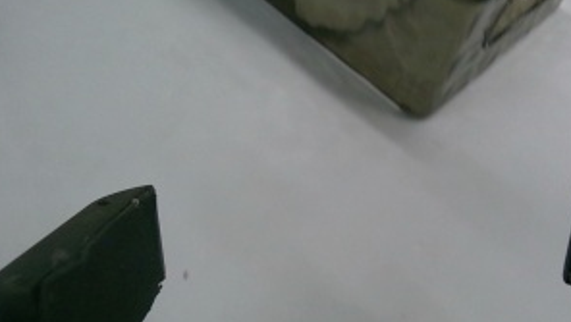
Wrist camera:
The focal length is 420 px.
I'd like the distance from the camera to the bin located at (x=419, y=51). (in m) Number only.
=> 0.182
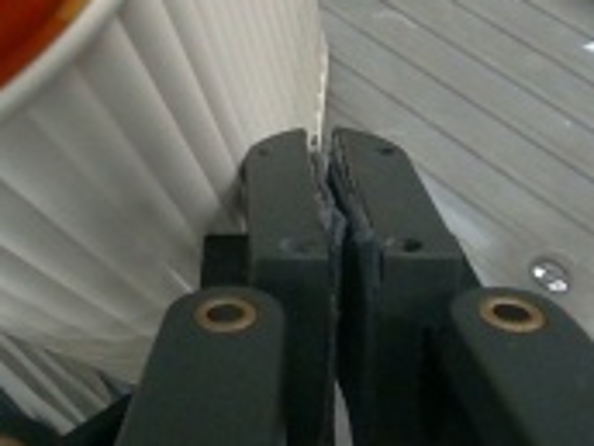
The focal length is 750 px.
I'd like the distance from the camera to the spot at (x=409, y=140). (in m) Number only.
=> 0.172
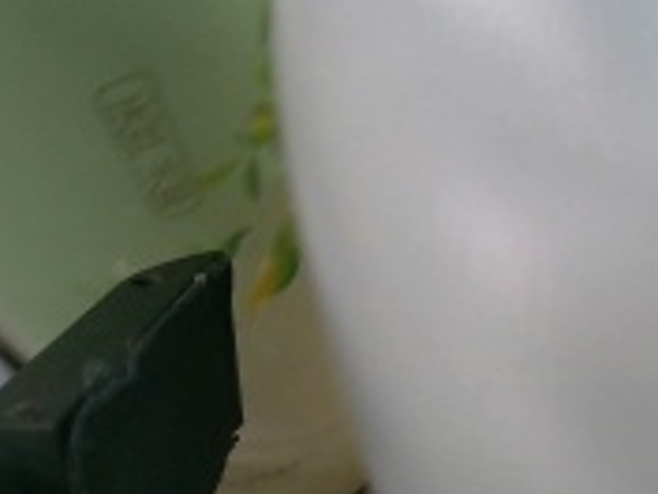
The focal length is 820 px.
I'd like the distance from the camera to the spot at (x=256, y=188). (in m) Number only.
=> 0.128
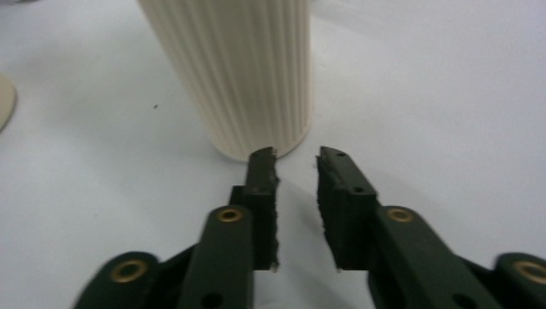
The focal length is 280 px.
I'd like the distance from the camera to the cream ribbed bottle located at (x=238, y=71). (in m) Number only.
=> 0.093
